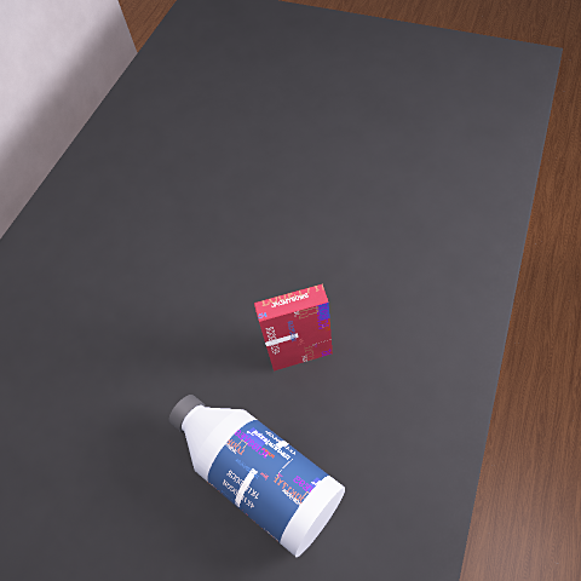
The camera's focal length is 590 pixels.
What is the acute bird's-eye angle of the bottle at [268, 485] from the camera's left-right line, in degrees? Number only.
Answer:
39
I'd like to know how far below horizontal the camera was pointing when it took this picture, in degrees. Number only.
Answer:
59
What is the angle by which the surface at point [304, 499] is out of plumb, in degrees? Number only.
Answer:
86
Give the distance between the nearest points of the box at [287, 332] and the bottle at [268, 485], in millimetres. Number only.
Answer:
54
